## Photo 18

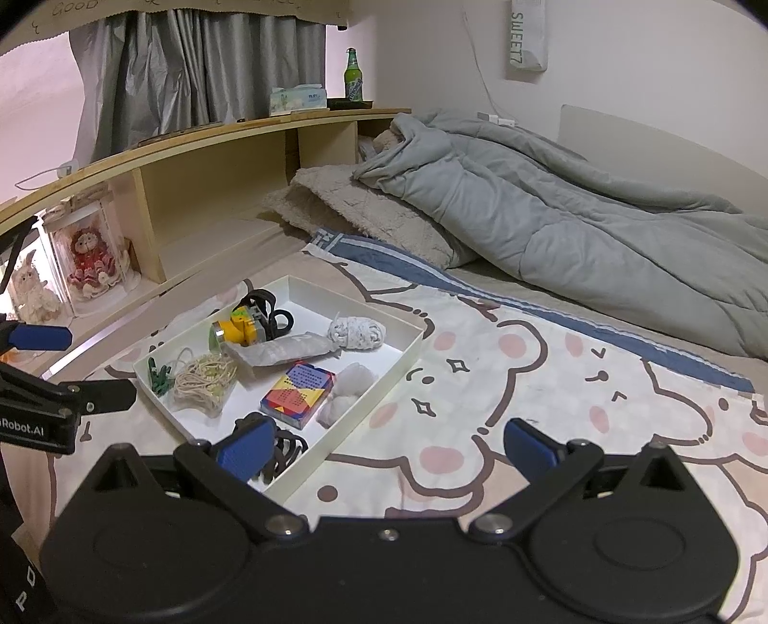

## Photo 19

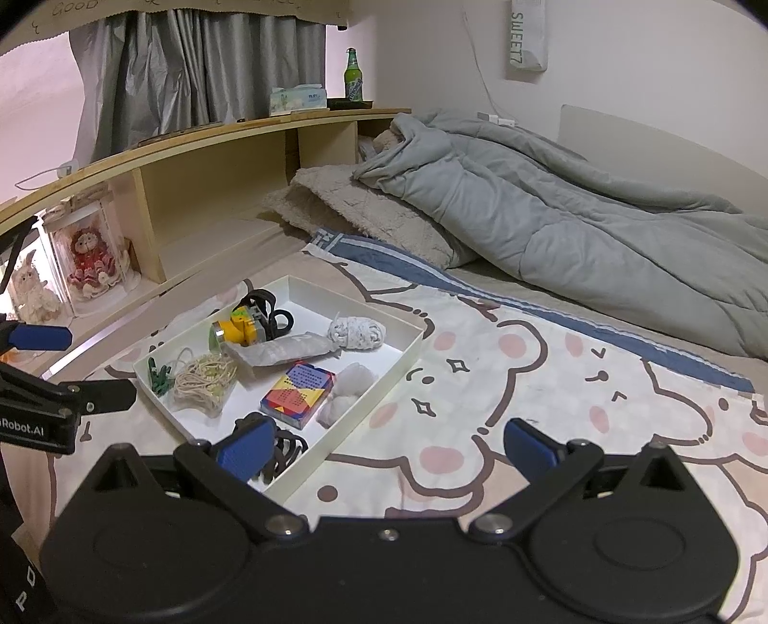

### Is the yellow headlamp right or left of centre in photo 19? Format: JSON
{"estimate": "left"}

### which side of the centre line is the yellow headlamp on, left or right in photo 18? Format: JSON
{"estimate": "left"}

